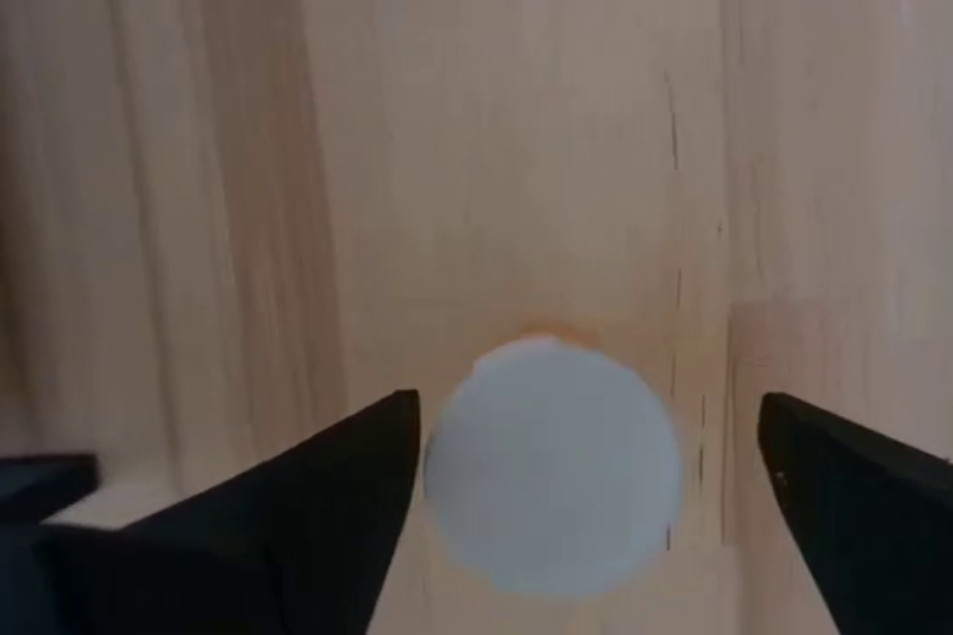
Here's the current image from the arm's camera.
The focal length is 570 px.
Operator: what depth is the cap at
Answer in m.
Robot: 0.094
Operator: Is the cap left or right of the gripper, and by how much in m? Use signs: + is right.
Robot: -0.010
